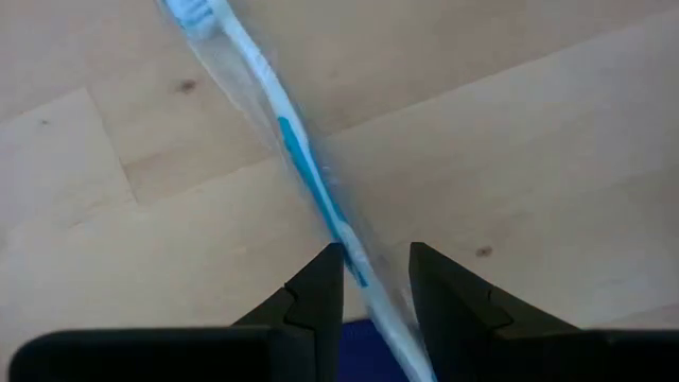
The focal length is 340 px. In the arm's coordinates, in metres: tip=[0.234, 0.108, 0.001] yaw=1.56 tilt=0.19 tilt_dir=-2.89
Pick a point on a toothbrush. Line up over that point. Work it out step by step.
Toothbrush: pixel (286, 138)
Going straight down, the gripper lands at: (373, 250)
Error right in the image ~ -0.026 m
Error up in the image ~ 0.037 m
Image right, in the arm's axes = (cos(yaw), sin(yaw)) = (cos(1.56), sin(1.56)) = (0.011, 1.000)
Image up, in the arm's axes = (-sin(yaw), cos(yaw)) = (-1.000, 0.011)
Move = error right * image right + error up * image up = -0.026 * (0.011, 1.000) + 0.037 * (-1.000, 0.011) = (-0.037, -0.026) m
New position = tip + move = (0.234, 0.108) + (-0.037, -0.026) = (0.197, 0.082) m
Distance to move = sqrt((-0.037)**2 + (-0.026)**2) = 0.045 m
Already lined up (within 0.02 m)? 0.045 >= 0.02, so no
